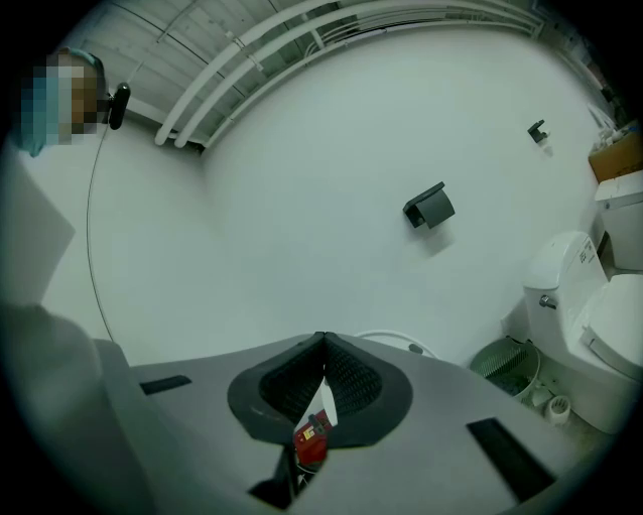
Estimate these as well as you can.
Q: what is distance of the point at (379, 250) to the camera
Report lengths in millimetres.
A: 657
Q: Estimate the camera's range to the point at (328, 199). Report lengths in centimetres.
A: 73.3
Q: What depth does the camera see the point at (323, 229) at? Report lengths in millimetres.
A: 745
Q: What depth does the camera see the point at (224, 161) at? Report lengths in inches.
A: 40.1
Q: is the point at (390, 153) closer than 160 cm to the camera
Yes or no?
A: yes
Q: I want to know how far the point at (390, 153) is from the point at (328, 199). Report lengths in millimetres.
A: 390
